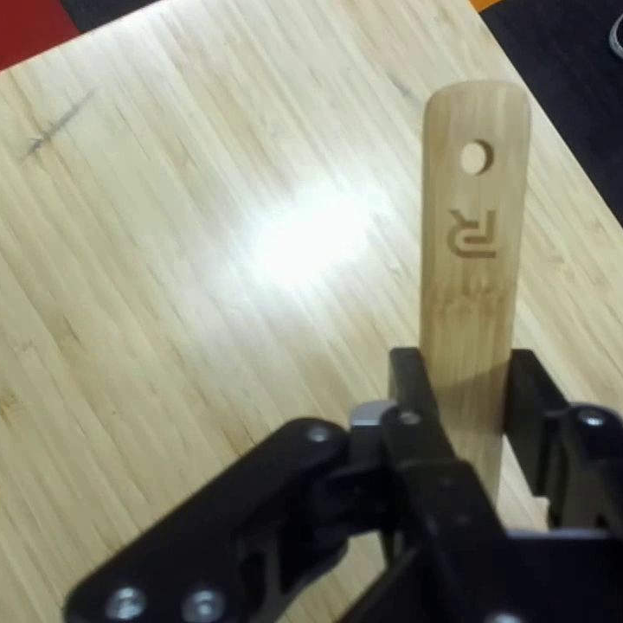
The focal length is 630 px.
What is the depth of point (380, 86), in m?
0.305
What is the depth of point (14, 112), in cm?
27.9
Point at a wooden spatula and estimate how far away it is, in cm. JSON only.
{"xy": [478, 111], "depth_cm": 14.1}
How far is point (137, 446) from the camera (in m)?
0.260
